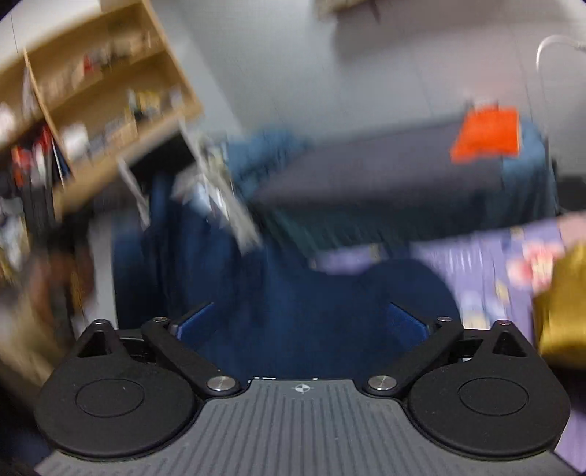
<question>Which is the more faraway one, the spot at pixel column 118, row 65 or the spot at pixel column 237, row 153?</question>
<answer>The spot at pixel column 237, row 153.</answer>
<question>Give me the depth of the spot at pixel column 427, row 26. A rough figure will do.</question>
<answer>97 centimeters.</answer>
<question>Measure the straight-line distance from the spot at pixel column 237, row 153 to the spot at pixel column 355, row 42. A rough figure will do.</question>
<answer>102 centimeters.</answer>
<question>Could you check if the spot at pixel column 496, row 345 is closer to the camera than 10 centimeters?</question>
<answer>Yes.</answer>
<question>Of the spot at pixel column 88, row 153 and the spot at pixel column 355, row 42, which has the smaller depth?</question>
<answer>The spot at pixel column 88, row 153.</answer>
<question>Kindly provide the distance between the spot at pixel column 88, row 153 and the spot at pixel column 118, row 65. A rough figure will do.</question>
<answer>54 centimeters.</answer>
